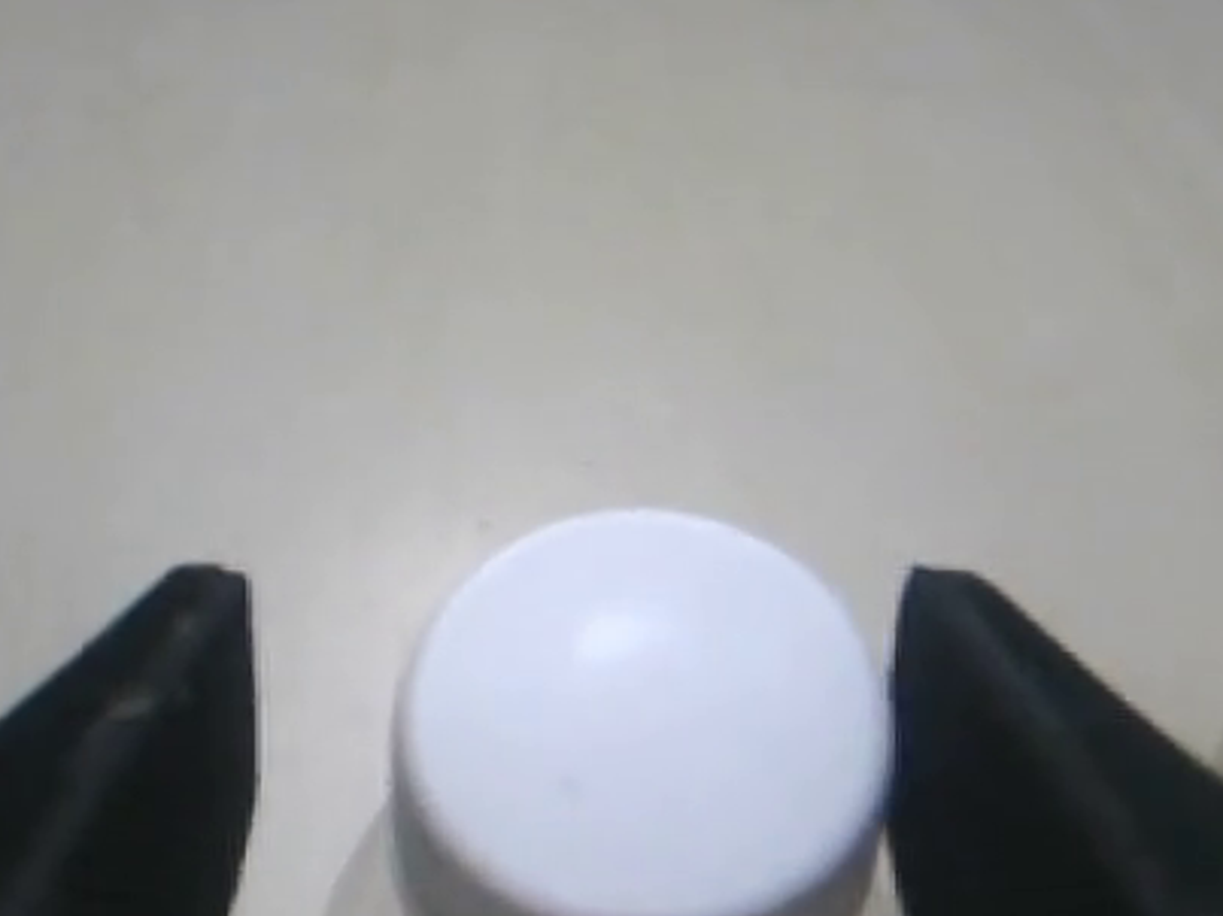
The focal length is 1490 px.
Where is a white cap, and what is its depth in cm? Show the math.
Location: (638, 747)
Edge pixels: (392, 785), (887, 785)
Apparent span = 887 - 392 = 495 px
Actual span ≈ 3.7 cm
Distance = focal length × actual span / apparent span = 1490 × 3.7 / 495 = 11.1 cm
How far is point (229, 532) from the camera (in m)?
0.32
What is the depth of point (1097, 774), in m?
0.09
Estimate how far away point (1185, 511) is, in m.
0.33
